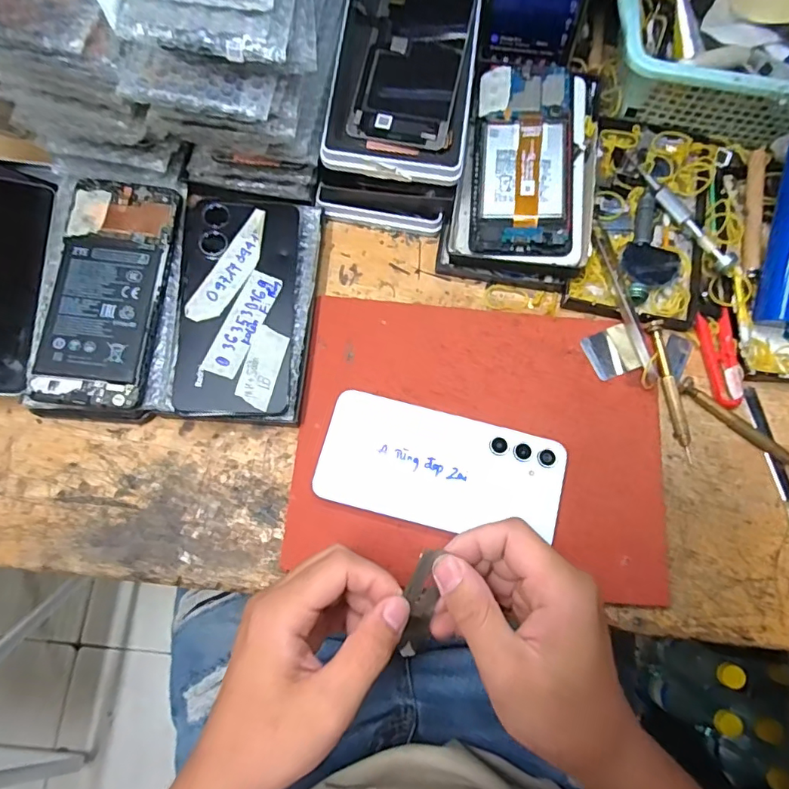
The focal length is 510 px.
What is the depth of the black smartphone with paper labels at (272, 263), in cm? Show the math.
Edge pixels: (244, 201), (229, 416)
Actual size across the view ≈ 14.7 cm
Size in pixels = √((244 − 229)² + (416 − 201)²) = 216 px
Distance = focal length × actual size ÷ size in pixels = 510 × 14.7 ÷ 216 = 34.7 cm
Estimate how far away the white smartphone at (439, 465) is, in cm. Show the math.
Edge pixels: (323, 441), (559, 500)
Actual size across the view ≈ 16.3 cm
Size in pixels = √((559 − 323)² + (500 − 441)²) = 243 px
Distance = focal length × actual size ÷ size in pixels = 510 × 16.3 ÷ 243 = 34.2 cm
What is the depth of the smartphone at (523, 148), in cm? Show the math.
Edge pixels: (531, 67), (519, 255)
Actual size across the view ≈ 14.1 cm
Size in pixels = √((531 − 519)² + (255 − 67)²) = 188 px
Distance = focal length × actual size ÷ size in pixels = 510 × 14.1 ÷ 188 = 38.2 cm
